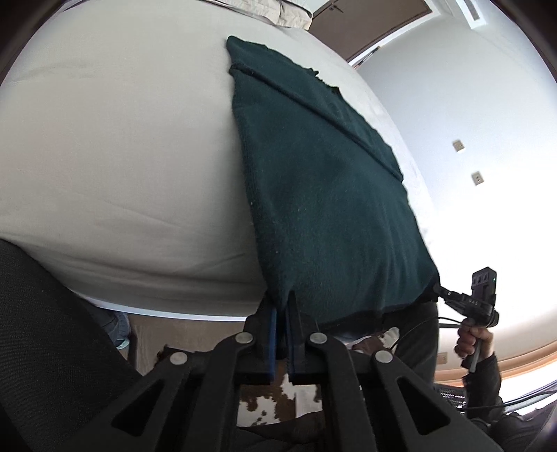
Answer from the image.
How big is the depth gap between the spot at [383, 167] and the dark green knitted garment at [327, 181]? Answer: 18.0 centimeters.
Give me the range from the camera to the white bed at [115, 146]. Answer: 10.6 centimeters.
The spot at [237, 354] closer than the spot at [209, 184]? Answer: Yes.
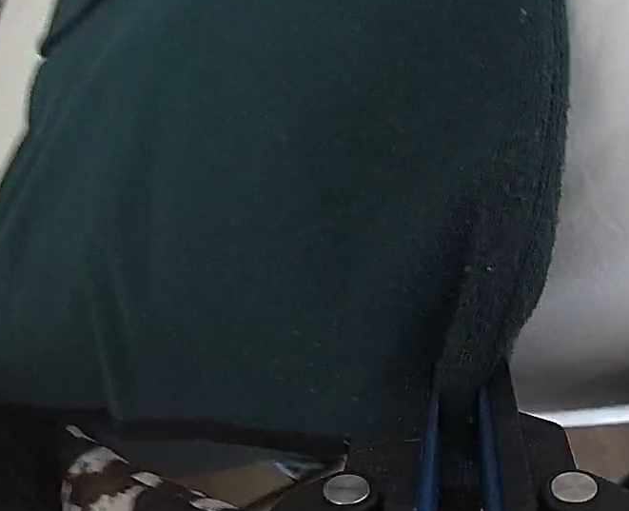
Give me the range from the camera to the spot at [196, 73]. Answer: 26.5 centimeters.
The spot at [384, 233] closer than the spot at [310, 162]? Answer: Yes.
